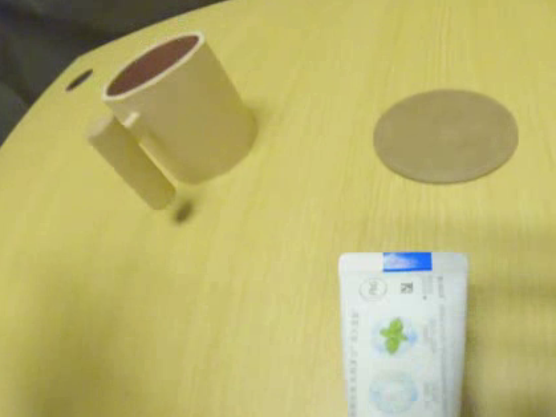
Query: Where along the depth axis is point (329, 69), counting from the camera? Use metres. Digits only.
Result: 0.353
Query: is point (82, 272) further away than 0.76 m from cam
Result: No
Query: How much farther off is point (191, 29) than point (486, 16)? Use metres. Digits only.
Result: 0.232
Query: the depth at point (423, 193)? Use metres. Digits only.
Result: 0.229
